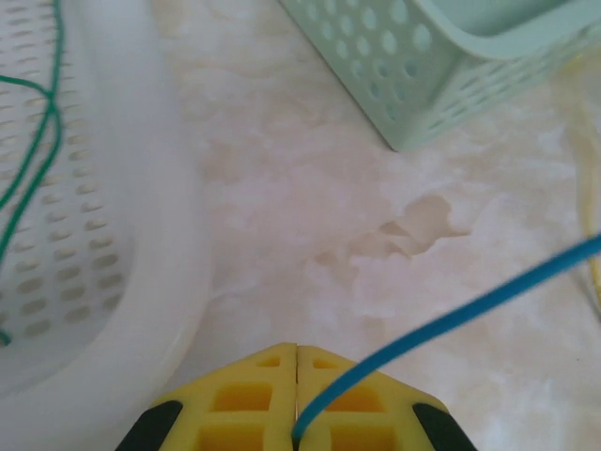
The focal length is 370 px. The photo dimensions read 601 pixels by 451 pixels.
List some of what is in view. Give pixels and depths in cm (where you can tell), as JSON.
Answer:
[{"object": "teal basket", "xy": [423, 75], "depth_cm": 14.1}, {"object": "blue cable", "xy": [451, 315]}]

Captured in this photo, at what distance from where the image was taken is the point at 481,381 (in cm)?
16.0

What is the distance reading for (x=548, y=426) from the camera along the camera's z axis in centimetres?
15.5

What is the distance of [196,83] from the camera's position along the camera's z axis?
206 mm

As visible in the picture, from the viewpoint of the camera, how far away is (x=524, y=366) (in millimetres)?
163

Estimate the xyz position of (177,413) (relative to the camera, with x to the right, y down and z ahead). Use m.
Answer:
(-0.019, 0.031, 0.061)

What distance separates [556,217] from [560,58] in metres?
0.080

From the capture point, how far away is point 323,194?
187 millimetres

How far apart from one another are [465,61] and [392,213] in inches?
3.18

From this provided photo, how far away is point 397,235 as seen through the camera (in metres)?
0.181

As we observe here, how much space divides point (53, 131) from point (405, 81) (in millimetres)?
170

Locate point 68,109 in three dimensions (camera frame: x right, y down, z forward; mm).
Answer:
(-117, -62, 189)

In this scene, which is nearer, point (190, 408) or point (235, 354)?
point (190, 408)

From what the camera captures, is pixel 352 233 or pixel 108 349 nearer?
pixel 108 349

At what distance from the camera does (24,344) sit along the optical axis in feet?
0.499

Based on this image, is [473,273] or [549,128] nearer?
[473,273]

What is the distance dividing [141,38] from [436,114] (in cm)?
17.2

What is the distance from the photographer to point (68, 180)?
176 mm
